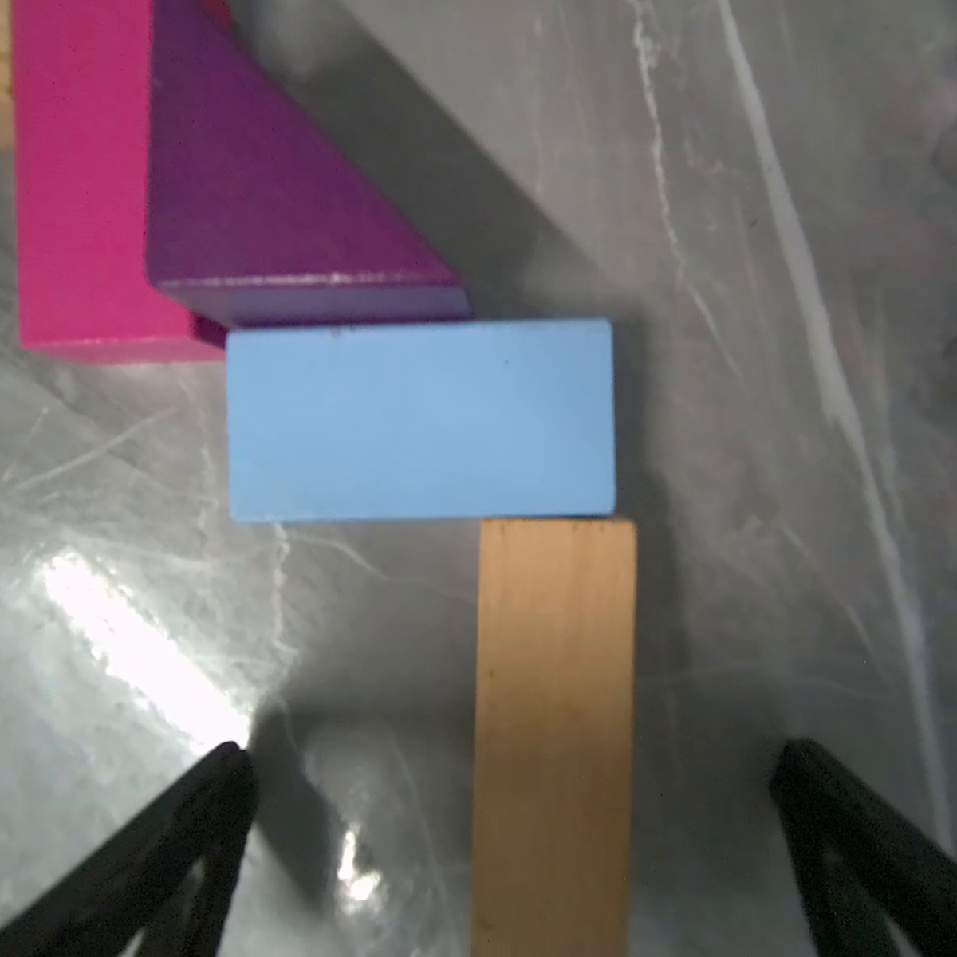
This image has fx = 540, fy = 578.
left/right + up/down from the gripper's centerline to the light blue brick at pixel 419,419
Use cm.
1.1 centimetres to the left, then 5.9 centimetres up
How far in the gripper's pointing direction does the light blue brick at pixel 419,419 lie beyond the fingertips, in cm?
1.2 centimetres
